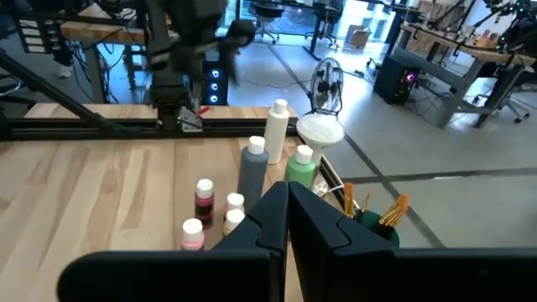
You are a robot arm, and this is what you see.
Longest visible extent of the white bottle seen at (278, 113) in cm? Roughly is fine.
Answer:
About 16 centimeters, I think.
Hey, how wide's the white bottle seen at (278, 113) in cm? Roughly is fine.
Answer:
5 centimeters
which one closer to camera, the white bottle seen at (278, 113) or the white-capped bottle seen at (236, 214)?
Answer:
The white-capped bottle is nearer.
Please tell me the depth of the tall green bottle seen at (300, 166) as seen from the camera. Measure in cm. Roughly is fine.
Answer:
The depth is 47 centimeters.
